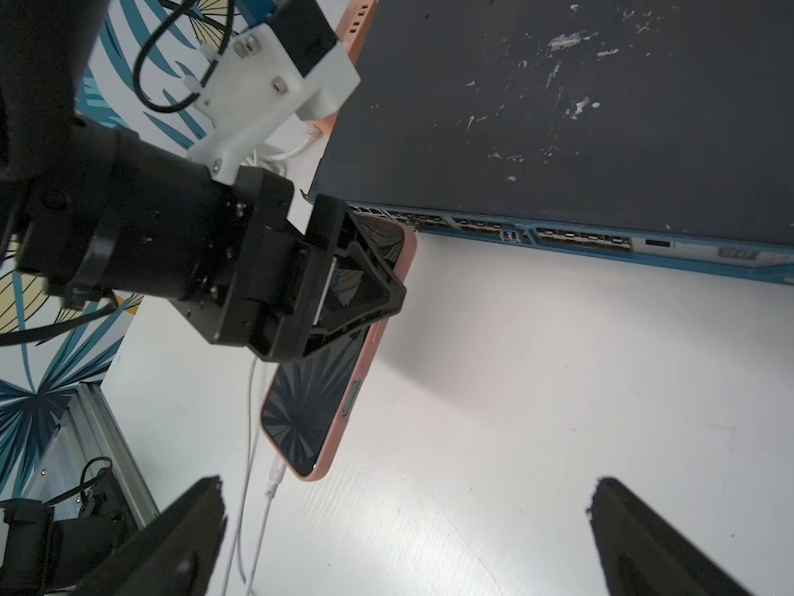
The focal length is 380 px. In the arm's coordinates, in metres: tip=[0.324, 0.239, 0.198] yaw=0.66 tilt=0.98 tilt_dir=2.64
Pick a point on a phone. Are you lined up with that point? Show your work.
Phone: at (314, 388)
Going straight down, the gripper lands at: (553, 473)
Offset right in the image ~ -0.110 m
Offset up in the image ~ 0.042 m
Image right, in the arm's axes = (cos(yaw), sin(yaw)) = (cos(0.66), sin(0.66)) = (0.790, 0.613)
Image up, in the arm's axes = (-sin(yaw), cos(yaw)) = (-0.613, 0.790)
Move = offset right * image right + offset up * image up = -0.110 * (0.790, 0.613) + 0.042 * (-0.613, 0.790) = (-0.113, -0.034) m
Target = tip + move = (0.324, 0.239) + (-0.113, -0.034) = (0.211, 0.205) m
Distance to move = sqrt((-0.113)**2 + (-0.034)**2) = 0.118 m
Lined up (within 0.02 m)? 0.118 >= 0.02, so no
